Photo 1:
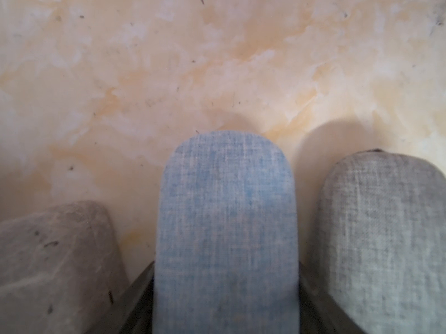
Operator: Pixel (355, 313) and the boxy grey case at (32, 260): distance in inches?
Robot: Around 4.8in, point to point.
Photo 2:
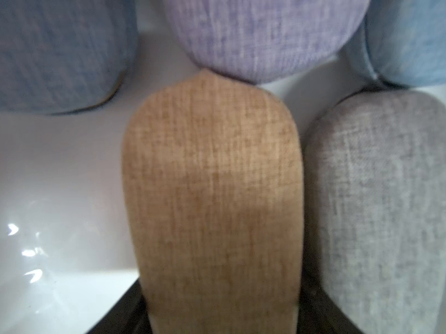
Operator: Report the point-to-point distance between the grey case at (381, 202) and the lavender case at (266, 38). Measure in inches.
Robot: Approximately 2.5in.
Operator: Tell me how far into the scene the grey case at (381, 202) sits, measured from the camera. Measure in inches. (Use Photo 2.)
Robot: I'd estimate 2.6in.
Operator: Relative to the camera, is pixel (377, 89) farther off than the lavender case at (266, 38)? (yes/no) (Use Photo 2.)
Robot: yes
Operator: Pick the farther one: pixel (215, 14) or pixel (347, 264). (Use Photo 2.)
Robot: Pixel (347, 264) is the farther one.
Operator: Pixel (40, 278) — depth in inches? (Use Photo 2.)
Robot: Maybe 4.0in.
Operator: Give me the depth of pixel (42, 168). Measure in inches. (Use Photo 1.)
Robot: 3.9in or so.
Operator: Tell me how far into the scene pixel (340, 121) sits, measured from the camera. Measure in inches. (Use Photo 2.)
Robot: It's roughly 2.6in from the lens.
